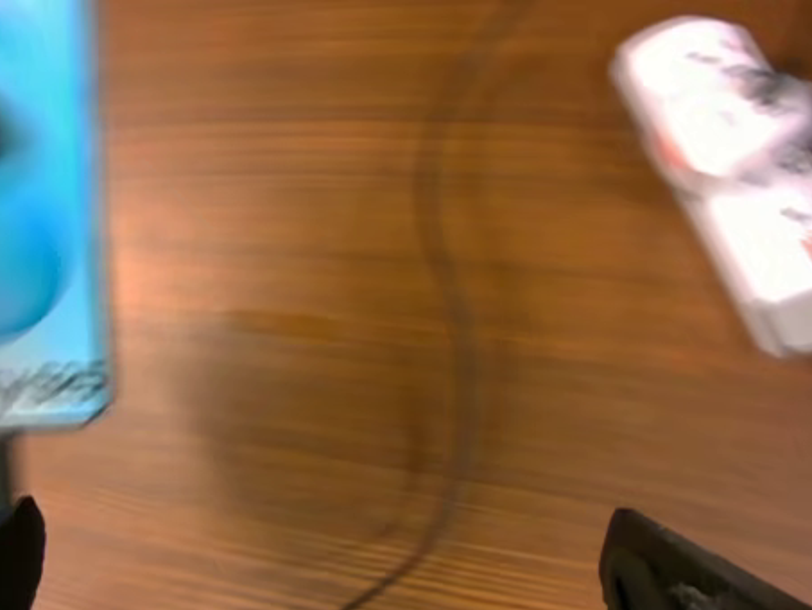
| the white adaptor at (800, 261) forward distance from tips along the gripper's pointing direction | 231 mm |
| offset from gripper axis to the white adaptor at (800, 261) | right by 261 mm, down by 30 mm |
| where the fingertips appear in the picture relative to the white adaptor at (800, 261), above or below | below |
